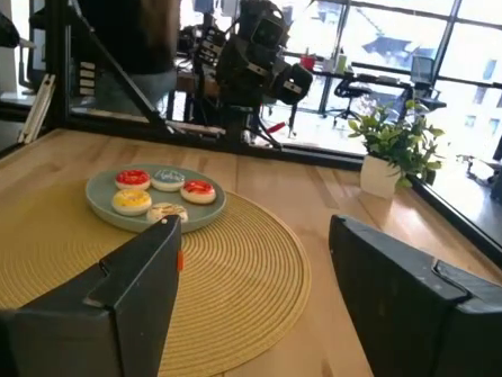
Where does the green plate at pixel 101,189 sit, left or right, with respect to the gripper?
Left
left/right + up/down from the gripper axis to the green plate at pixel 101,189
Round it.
Left by 18cm and down by 14cm
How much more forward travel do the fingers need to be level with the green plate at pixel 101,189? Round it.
36cm
